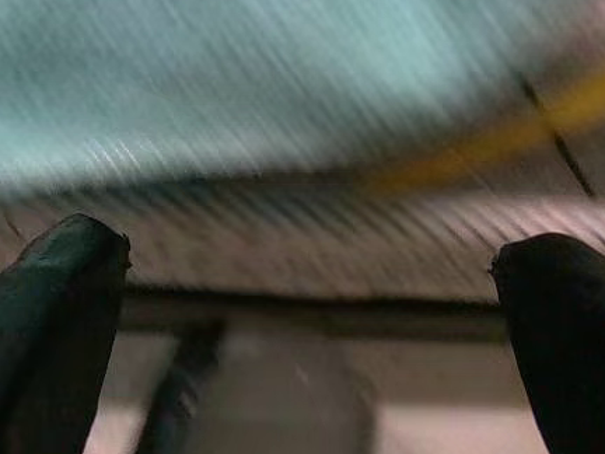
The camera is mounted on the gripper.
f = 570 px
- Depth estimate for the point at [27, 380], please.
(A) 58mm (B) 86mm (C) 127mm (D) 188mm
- (A) 58mm
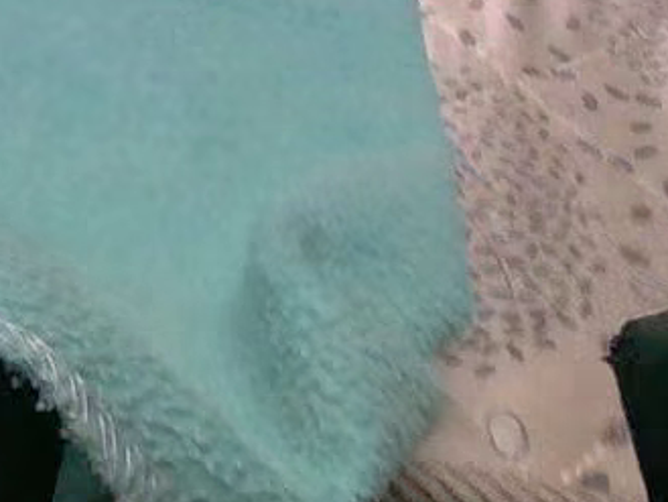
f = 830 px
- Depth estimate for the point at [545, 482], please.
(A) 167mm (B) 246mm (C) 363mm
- (A) 167mm
